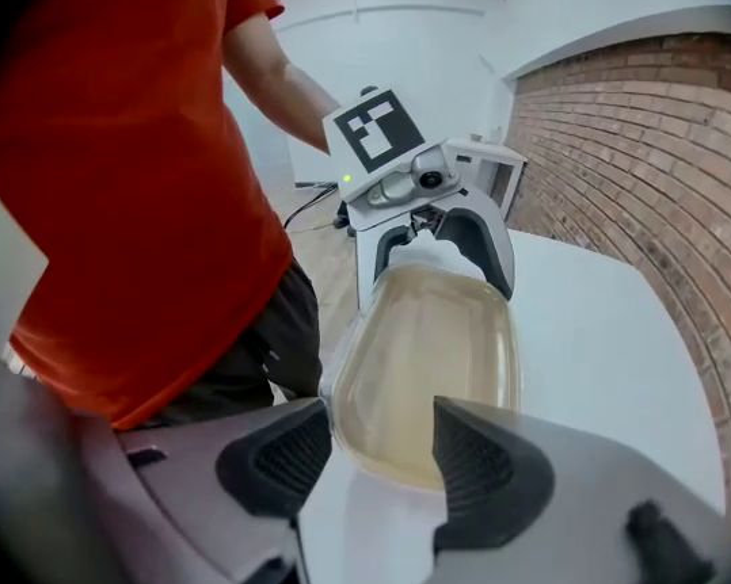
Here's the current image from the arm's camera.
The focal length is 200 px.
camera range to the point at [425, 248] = 29.4 cm
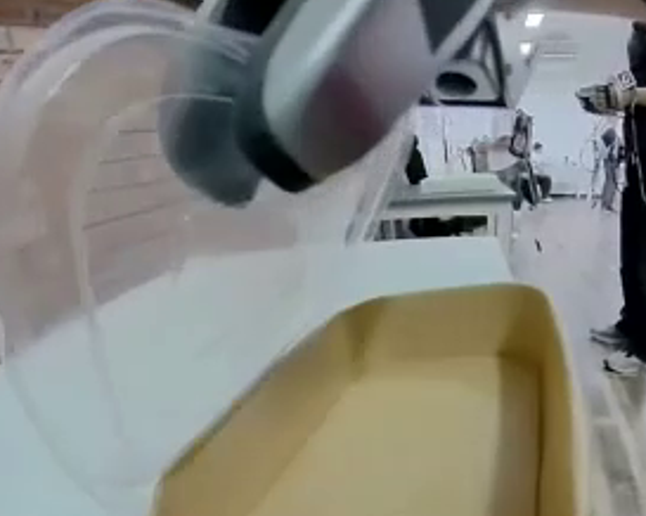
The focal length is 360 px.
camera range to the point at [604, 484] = 78.1 cm
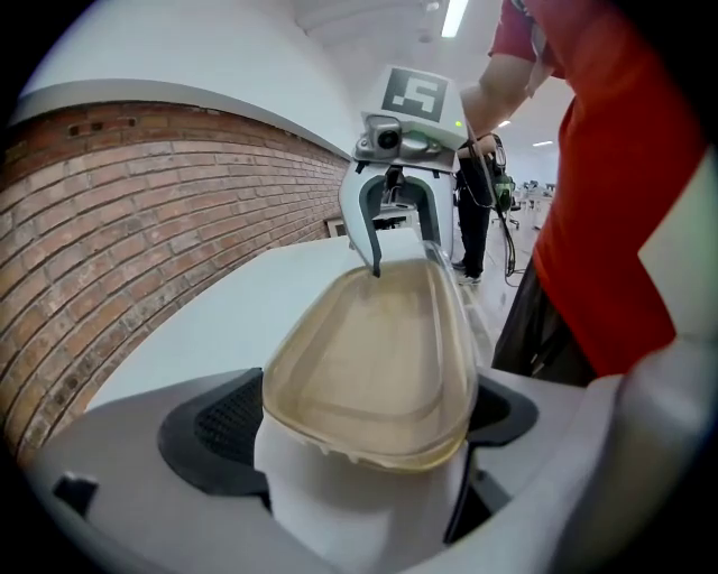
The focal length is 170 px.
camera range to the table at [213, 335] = 21.8 cm
